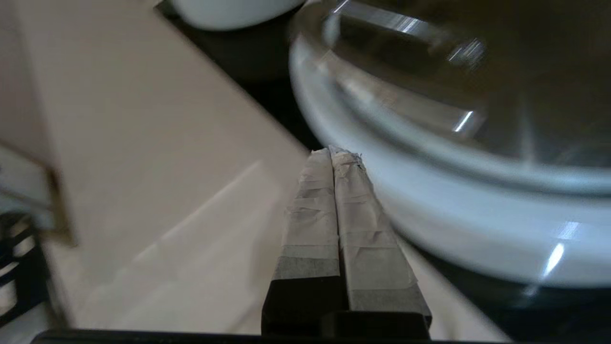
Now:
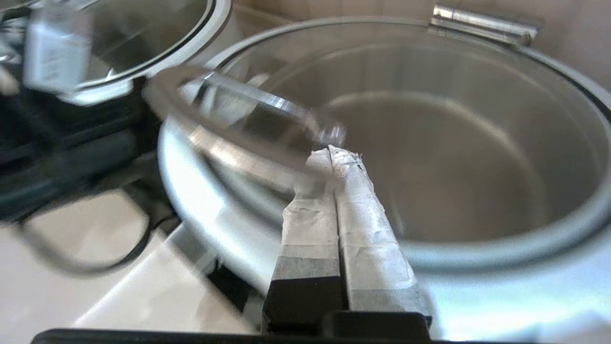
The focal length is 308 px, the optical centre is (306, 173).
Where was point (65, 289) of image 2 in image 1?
[157, 159]
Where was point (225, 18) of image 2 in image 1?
out of view
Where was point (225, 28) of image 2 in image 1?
out of view
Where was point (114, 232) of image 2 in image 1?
[201, 114]
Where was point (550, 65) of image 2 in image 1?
out of view
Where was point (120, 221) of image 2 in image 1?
[207, 104]
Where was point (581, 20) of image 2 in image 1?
out of view
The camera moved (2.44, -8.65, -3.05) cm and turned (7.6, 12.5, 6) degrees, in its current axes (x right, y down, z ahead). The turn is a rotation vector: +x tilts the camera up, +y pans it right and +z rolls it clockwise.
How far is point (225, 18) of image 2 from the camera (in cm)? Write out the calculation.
Match in image 1: out of view, so can't triangulate
Estimated depth ≈ 45.0 cm
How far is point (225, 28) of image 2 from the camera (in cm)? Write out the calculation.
Match in image 1: out of view, so can't triangulate
Estimated depth ≈ 45.4 cm
